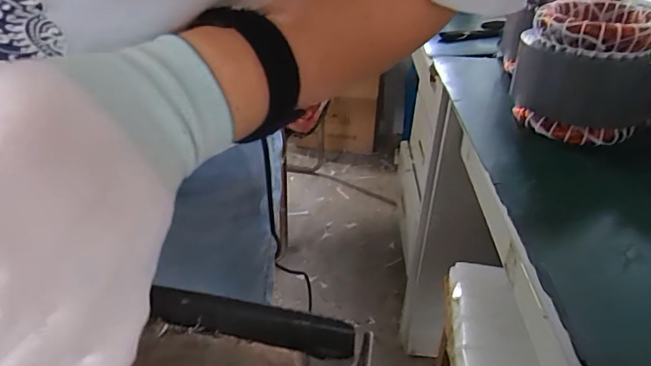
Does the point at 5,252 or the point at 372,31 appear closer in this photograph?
the point at 5,252

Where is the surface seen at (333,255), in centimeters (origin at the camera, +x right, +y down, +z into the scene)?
(2.7, 23.7, 152.5)

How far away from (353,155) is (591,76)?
1.536 m

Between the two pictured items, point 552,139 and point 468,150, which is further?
point 468,150

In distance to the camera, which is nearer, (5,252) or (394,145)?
(5,252)

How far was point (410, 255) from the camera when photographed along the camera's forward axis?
1.079 m

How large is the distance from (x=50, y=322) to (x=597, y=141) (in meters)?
0.575

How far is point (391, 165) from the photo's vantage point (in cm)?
201.2

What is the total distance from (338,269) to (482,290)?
31.75 inches

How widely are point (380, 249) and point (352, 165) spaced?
1.880 ft

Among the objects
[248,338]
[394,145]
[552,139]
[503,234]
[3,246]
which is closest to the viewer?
[3,246]

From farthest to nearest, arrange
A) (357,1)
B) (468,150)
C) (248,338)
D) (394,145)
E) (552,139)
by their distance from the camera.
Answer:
1. (394,145)
2. (468,150)
3. (552,139)
4. (357,1)
5. (248,338)

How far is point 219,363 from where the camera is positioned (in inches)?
8.14

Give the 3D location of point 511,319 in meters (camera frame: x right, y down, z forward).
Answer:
(0.231, 0.169, 0.592)

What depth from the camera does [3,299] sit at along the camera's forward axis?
0.381 ft

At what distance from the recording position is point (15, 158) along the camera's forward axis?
0.126 meters

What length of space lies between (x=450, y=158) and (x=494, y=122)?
5.06 inches

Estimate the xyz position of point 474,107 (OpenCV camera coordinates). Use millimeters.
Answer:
(265, -135, 835)

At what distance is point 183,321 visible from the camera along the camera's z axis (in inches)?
8.63

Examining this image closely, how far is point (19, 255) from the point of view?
120 millimetres

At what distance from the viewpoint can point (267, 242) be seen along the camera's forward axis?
50.6cm

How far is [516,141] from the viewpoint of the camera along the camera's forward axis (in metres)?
0.581

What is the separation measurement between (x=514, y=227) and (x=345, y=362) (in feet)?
0.890
